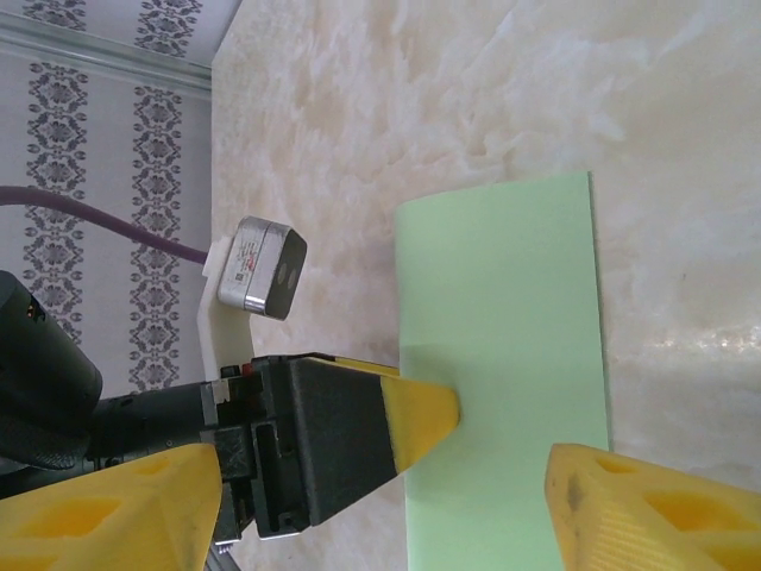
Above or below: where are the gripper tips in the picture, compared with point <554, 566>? above
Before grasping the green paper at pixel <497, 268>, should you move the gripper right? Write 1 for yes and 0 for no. 1
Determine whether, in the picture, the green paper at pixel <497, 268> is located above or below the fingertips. above
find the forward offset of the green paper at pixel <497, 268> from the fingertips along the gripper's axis 13.3cm
